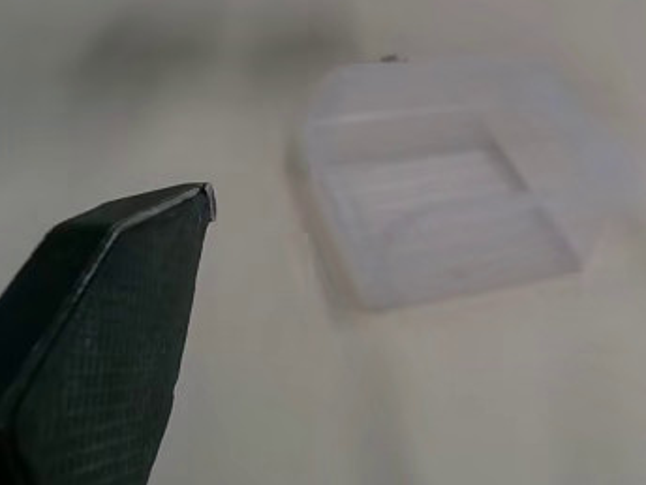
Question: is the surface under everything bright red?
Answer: No, the surface is a pale off-white or beige.

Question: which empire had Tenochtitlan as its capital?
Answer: Tenochtitlan was the capital of the Aztec Empire.

Question: The surface at x=365, y=326 is it farther from camera than the box @ x=440, y=192? Return a boolean.
Answer: false

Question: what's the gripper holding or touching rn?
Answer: Nothing that I can see.

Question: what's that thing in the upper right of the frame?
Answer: It's a blurry, clear or whitish plastic container, like a shallow open box.

